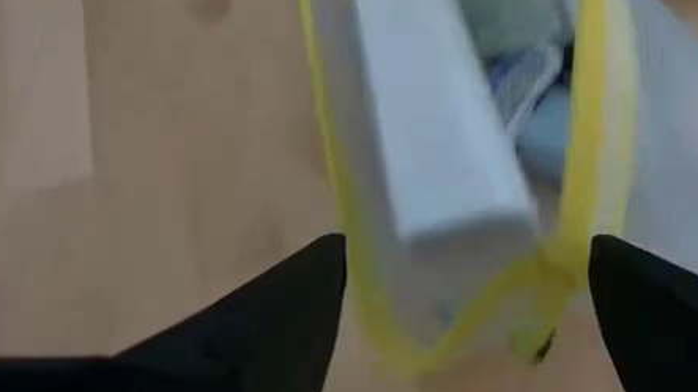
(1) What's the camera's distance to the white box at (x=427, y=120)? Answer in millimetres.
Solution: 132 millimetres
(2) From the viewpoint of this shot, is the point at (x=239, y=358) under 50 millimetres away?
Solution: no
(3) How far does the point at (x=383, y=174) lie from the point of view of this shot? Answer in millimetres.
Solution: 135 millimetres
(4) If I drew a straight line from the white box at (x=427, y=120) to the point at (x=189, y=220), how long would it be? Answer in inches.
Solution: 7 inches
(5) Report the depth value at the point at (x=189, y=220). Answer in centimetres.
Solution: 27 centimetres
